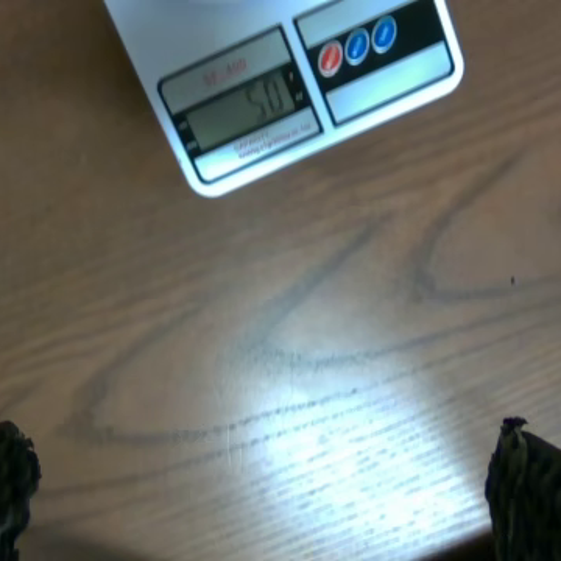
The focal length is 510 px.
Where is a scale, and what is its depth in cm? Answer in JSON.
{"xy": [275, 77], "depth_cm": 24.9}
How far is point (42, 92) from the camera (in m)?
0.267
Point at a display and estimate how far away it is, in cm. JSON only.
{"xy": [257, 102], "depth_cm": 25.1}
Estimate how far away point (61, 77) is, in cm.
26.7
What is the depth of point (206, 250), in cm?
27.9
